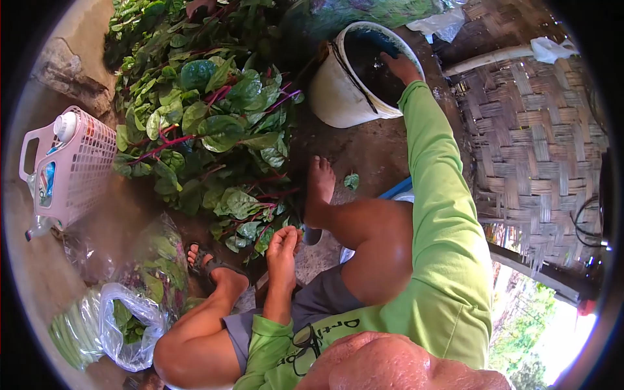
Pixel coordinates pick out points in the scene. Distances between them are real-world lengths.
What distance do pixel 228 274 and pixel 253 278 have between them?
13.1 cm

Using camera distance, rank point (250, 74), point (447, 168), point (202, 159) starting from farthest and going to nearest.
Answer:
point (202, 159)
point (250, 74)
point (447, 168)

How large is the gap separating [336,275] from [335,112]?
48.4 centimetres

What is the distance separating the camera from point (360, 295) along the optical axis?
1.201 feet

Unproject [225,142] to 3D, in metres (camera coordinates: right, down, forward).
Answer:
(-0.191, -0.123, 0.400)

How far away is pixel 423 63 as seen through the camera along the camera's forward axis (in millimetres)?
927

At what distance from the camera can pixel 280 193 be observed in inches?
25.16

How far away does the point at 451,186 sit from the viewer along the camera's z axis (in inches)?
9.00

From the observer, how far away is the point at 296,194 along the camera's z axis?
0.657 meters

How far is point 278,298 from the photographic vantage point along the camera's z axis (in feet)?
1.206

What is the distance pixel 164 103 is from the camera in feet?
1.105

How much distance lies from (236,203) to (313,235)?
30.0cm

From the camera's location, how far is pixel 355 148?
754mm

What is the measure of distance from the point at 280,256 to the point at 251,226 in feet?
0.954

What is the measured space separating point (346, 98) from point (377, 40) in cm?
28.7

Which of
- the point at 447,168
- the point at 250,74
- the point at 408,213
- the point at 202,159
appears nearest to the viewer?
the point at 447,168

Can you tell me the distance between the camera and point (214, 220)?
1.992 ft

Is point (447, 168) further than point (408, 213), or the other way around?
point (408, 213)

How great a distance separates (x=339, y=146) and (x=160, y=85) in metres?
0.632

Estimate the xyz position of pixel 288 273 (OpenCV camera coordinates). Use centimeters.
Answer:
(-4.8, 15.4, 39.5)

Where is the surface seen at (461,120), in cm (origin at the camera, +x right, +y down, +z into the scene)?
(106.0, -55.5, 104.1)

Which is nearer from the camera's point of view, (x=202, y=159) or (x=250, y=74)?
(x=250, y=74)

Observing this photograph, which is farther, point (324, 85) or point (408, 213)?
point (324, 85)
